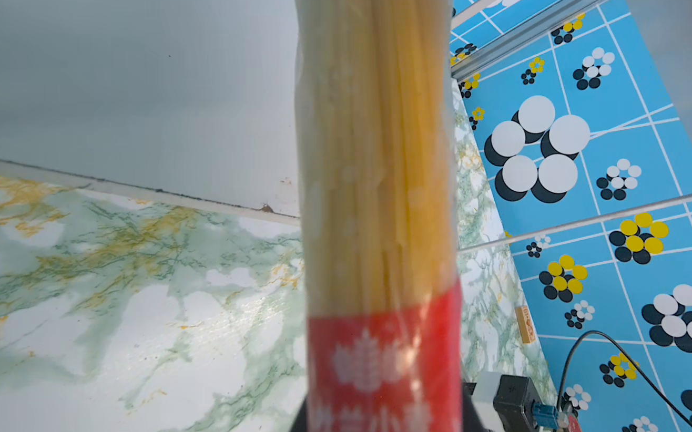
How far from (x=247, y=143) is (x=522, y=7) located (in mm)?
692

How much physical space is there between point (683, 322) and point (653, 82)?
1.343 feet

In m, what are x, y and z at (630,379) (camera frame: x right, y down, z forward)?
(0.548, 0.291, 0.673)

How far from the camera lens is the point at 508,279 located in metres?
0.705

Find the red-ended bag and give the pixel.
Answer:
(372, 139)

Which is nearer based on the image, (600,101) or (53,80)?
(53,80)

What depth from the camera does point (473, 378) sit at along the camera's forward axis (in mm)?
81

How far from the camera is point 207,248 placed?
1.045 ft

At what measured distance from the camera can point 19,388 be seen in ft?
0.774

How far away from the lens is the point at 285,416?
0.253 ft

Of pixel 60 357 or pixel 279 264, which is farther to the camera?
pixel 279 264

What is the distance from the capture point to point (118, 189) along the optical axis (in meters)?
0.136

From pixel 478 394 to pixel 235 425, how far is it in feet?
0.914

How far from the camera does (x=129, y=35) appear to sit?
14.2cm

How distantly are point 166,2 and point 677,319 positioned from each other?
2.802 feet

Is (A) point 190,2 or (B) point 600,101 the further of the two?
(B) point 600,101

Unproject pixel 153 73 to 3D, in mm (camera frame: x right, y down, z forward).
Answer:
(-77, -55, 146)

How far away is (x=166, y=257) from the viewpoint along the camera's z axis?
11.67 inches
